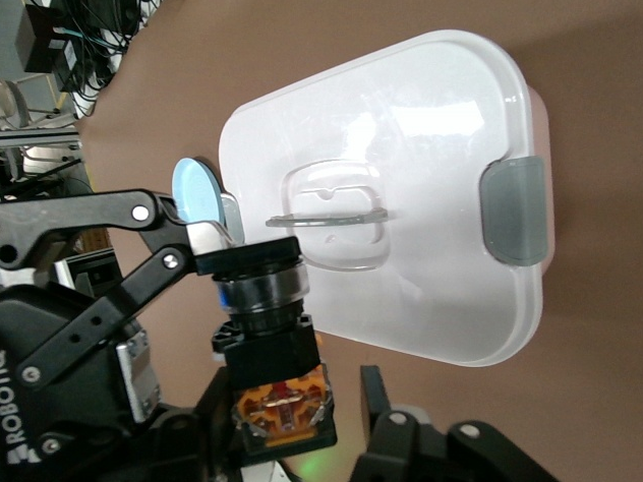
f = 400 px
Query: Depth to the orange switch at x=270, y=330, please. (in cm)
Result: 14.1
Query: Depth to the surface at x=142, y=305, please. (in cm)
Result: 15.9
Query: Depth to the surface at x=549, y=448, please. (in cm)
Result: 41.8
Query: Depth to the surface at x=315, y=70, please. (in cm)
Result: 51.7
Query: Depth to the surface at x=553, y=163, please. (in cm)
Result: 35.0
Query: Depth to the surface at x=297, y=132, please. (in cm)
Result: 35.2
